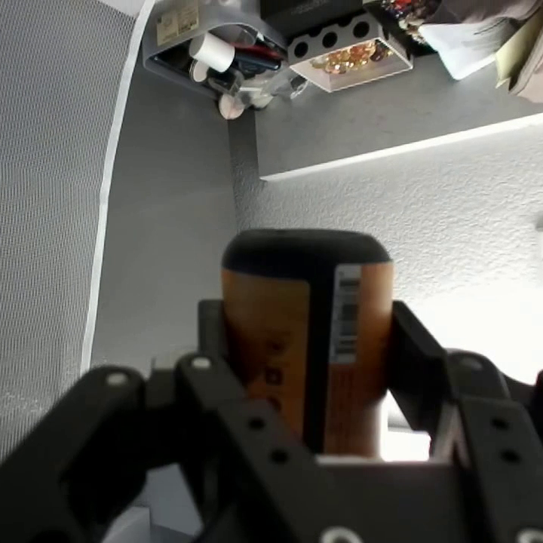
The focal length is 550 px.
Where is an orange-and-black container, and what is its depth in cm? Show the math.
Position in the image: (305, 277)
Endpoints: (228, 337), (386, 345)
Size in pixels = √((386 − 228)² + (345 − 337)²) = 158 px
True size ≈ 4.0 cm
Depth = focal length × true size / size in pixels = 550 × 4.0 / 158 = 13.9 cm
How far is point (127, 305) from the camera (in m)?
0.615
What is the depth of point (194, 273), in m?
0.718
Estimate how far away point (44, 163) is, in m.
0.519
